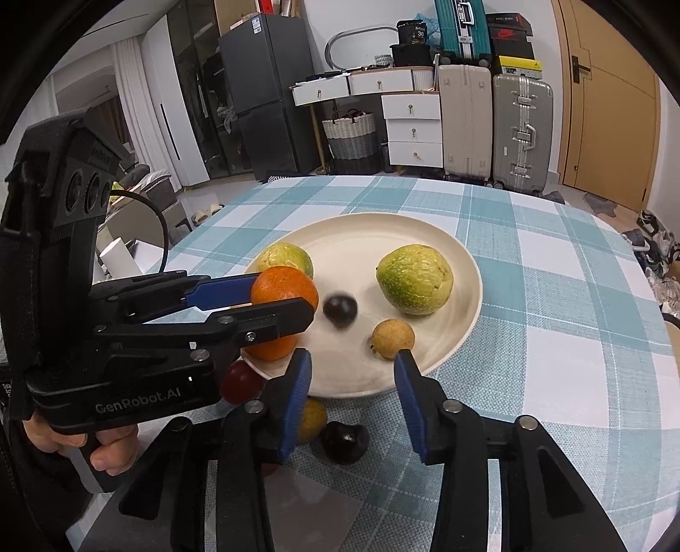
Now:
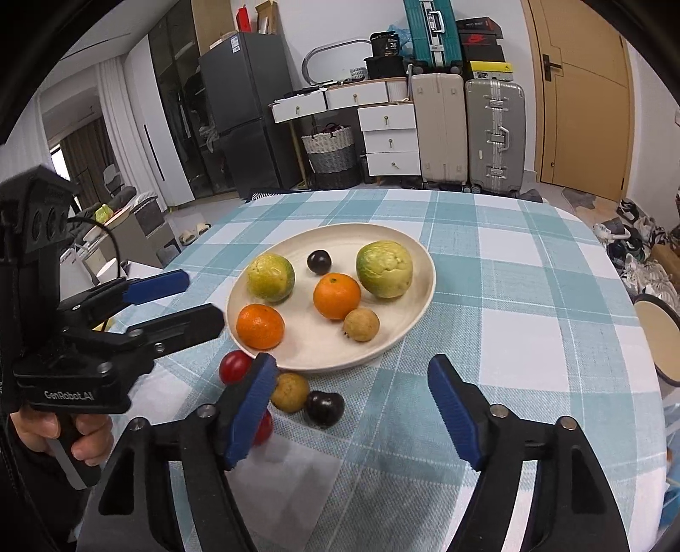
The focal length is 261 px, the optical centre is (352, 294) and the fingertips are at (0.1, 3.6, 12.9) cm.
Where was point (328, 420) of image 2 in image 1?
[349, 457]
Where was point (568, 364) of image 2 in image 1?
[609, 396]
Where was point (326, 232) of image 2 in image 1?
[348, 222]
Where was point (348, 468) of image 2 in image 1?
[368, 512]
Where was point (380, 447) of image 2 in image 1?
[407, 489]
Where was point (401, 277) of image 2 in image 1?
[441, 287]
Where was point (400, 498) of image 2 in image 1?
[425, 546]
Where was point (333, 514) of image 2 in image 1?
out of view
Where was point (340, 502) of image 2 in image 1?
[356, 548]
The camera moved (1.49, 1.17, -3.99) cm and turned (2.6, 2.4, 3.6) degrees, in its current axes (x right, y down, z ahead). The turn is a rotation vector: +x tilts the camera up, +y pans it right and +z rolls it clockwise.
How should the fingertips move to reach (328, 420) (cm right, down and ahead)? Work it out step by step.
In image 1: (349, 457)
Lens distortion: too large to triangulate
Depth by eye: about 15.7 cm
Right of the camera: about -1.6 cm
Down from the camera: about 8.3 cm
From the fingertips = (right, down, depth) - fingertips = (-1.6, 8.3, 15.7) - (0.1, 3.6, 12.9) = (-1.7, 4.7, 2.8) cm
Between the fingers? no
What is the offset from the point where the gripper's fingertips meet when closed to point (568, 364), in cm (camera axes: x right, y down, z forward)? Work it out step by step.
In image 1: (609, 396)
Lens distortion: too large to triangulate
Depth by eye: about 15.6 cm
Right of the camera: about 18.0 cm
Down from the camera: about 5.9 cm
From the fingertips = (right, down, depth) - fingertips = (18.0, 5.9, 15.6) - (0.1, 3.6, 12.9) = (17.9, 2.3, 2.7) cm
Between the fingers? no
